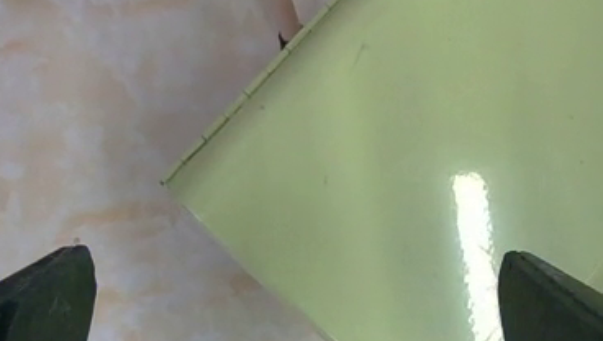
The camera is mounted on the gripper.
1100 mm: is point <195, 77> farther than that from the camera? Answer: nope
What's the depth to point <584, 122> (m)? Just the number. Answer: 0.268
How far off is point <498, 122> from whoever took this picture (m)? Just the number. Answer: 0.263
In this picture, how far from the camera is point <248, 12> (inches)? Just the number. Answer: 18.8
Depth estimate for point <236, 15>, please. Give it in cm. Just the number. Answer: 47.7
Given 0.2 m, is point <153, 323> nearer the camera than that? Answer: nope
